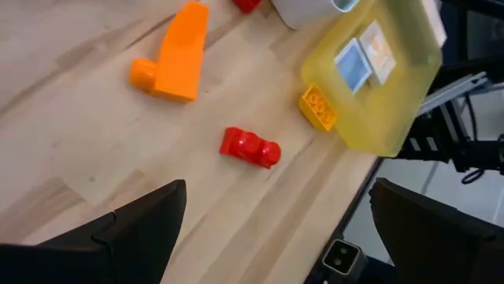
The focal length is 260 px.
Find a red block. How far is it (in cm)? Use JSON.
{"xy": [250, 147], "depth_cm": 27.0}
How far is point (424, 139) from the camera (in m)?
0.63
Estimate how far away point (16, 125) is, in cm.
19.6
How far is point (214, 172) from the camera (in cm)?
28.7
